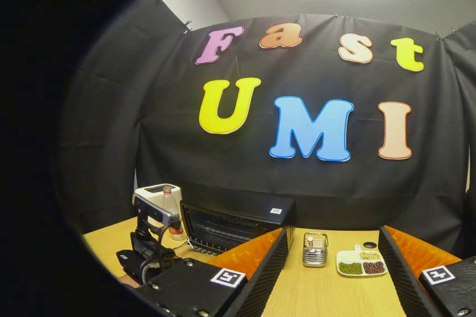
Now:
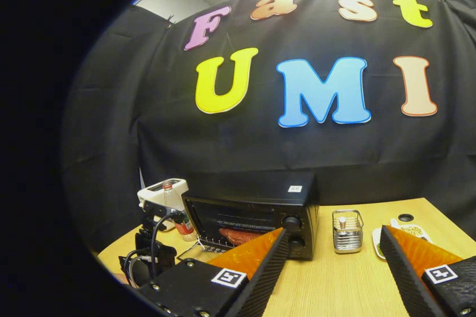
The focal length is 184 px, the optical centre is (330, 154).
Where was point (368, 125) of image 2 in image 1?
[347, 164]
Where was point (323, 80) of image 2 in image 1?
[313, 120]
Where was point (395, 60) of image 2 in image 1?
[380, 105]
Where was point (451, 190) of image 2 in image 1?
[417, 224]
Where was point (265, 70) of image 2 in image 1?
[264, 102]
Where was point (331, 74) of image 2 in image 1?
[321, 115]
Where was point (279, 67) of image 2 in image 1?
[277, 101]
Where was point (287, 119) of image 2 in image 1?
[277, 150]
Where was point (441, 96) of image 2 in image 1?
[417, 141]
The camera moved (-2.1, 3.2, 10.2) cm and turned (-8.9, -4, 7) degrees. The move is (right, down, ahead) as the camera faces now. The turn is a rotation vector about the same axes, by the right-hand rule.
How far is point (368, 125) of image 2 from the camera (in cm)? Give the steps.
Same point in image 1: (347, 164)
Lens distortion: small
Without the rotation = (347, 164) rotated by (8.9, 4, -7) degrees = (360, 132)
Parallax in x = 360 - 368 = -8 px, too small to triangulate
Depth ≈ 64.9 cm
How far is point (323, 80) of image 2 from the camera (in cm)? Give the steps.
Same point in image 1: (313, 120)
Lens distortion: too large to triangulate
Depth ≈ 62.7 cm
